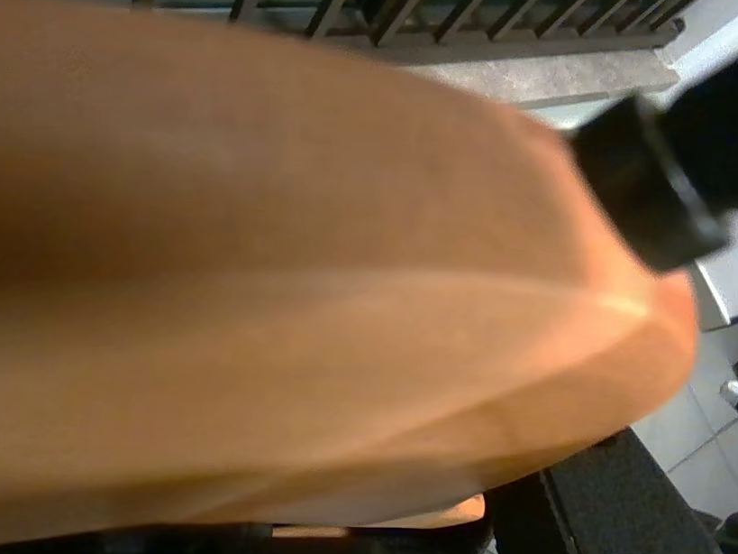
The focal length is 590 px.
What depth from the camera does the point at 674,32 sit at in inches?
53.37

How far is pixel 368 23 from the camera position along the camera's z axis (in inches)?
35.83

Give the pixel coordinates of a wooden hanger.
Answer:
(178, 301)

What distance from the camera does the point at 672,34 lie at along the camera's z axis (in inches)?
53.54

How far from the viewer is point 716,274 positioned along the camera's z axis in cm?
151.2

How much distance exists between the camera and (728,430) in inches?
60.35
